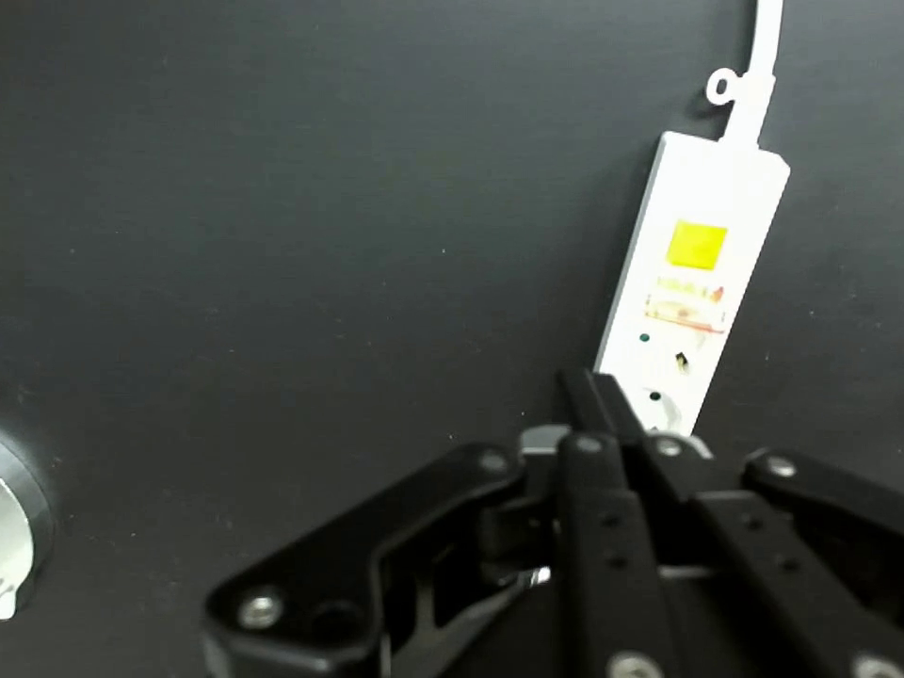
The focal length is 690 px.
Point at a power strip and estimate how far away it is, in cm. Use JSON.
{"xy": [716, 194], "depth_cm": 29.3}
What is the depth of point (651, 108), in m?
0.311
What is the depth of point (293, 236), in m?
0.369
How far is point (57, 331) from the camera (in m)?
0.427
